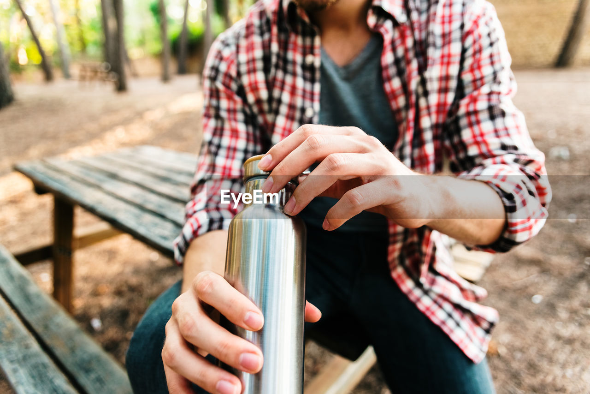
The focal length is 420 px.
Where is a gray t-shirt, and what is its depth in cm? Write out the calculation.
Position in the image: (360, 111)
Endpoints: (345, 230), (374, 35)
Apparent span = √((374 - 345)² + (230 - 35)²) = 197 px
True span ≈ 39.3 cm
Depth = focal length · true span / apparent span = 420 · 39.3 / 197 = 83.8 cm
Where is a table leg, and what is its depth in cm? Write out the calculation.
Position in the image: (62, 252)
Endpoints: (62, 200), (68, 311)
Apparent span = √((68 - 62)² + (311 - 200)²) = 111 px
True span ≈ 40.5 cm
Depth = focal length · true span / apparent span = 420 · 40.5 / 111 = 153.2 cm
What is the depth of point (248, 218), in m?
0.509
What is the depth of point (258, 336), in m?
0.492
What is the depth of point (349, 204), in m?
0.536
